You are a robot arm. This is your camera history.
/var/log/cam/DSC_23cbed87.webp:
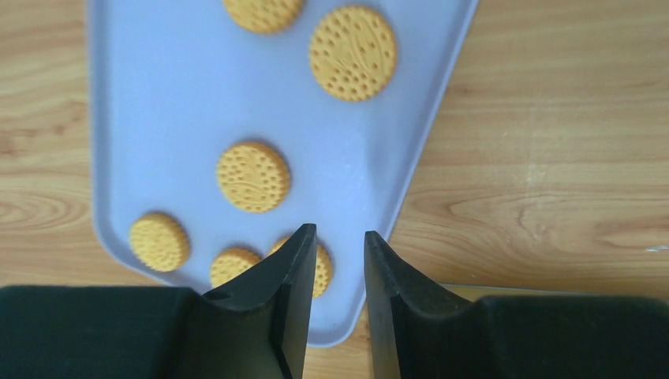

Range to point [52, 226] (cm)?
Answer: 30.5 cm
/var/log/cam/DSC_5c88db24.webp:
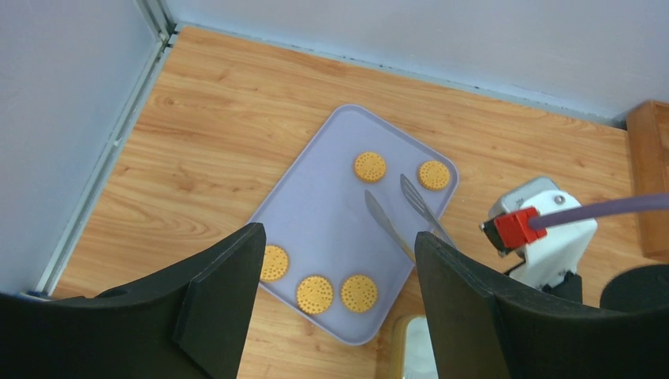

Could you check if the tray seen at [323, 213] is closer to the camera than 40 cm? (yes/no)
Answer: No
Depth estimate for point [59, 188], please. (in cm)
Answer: 46.0 cm
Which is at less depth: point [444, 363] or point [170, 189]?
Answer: Point [444, 363]
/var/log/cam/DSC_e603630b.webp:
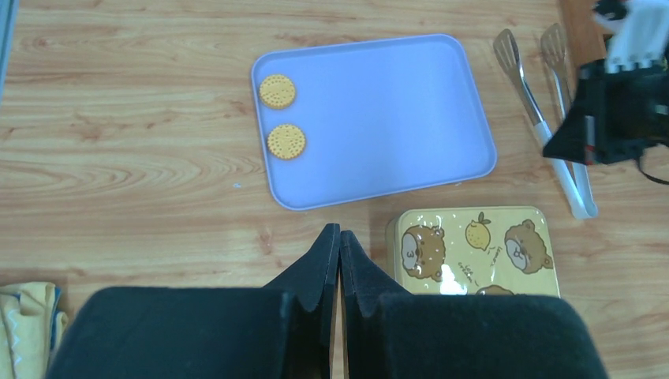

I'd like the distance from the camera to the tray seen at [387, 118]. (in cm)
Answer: 46.7 cm
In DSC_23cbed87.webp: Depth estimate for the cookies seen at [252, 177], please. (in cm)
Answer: 22.3 cm
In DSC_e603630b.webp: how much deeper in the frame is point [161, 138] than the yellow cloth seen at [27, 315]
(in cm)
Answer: 9.8 cm
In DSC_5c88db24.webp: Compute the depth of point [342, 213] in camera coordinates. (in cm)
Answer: 48.7 cm
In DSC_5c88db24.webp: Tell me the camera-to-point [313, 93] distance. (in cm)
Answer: 55.7 cm
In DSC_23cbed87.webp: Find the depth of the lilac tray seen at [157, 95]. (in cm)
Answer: 22.8 cm
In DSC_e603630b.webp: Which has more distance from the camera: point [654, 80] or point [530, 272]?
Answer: Point [530, 272]
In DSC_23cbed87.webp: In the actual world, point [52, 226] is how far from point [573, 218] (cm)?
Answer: 40.9 cm
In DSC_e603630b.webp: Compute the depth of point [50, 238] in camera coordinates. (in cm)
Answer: 38.7 cm
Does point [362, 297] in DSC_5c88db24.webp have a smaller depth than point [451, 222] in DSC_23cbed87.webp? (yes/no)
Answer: No
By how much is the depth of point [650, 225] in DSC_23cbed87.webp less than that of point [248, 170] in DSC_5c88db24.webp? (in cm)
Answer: 32.1 cm
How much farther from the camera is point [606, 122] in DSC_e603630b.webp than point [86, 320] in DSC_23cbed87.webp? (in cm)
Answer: 28.1 cm
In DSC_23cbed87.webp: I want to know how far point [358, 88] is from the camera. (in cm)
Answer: 18.8 cm
